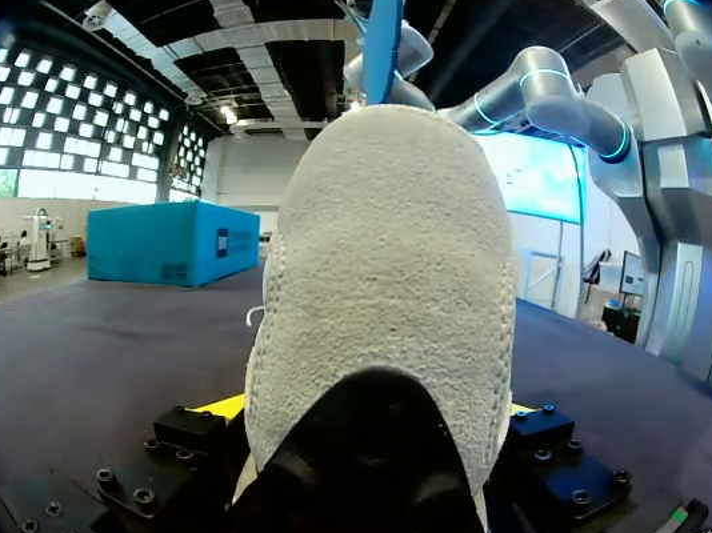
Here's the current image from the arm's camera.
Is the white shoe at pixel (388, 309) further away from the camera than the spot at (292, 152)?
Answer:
no
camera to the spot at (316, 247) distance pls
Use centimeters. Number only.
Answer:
6.4
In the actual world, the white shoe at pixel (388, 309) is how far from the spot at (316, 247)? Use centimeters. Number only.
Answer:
2.2
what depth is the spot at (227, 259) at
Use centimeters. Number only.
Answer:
52.5
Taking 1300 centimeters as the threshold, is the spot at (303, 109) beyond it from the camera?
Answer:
no
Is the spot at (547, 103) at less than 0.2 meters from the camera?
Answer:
no
